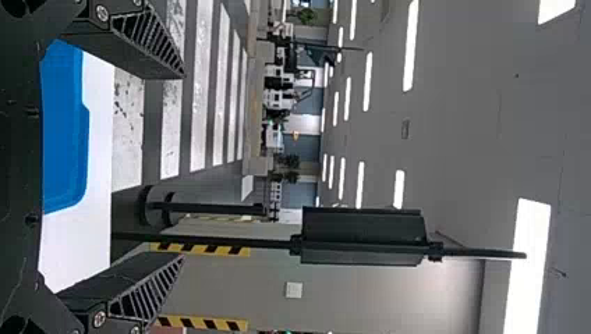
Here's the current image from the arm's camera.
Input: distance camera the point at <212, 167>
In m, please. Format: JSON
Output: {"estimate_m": 4.158}
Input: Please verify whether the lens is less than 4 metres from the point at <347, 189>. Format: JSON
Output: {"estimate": false}
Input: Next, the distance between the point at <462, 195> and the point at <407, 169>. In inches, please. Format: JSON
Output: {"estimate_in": 54.9}
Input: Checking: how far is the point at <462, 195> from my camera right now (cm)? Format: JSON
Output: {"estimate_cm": 281.4}
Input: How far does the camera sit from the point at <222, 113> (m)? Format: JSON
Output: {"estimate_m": 4.504}
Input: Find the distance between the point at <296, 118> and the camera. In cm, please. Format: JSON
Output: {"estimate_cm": 1186.9}
